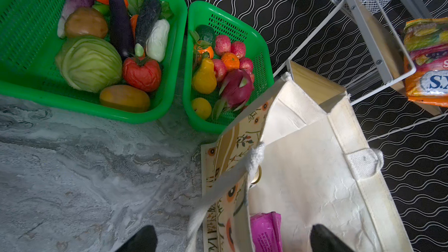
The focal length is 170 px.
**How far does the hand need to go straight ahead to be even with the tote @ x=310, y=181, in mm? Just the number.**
168

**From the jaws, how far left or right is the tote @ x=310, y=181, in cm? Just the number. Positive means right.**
13.5

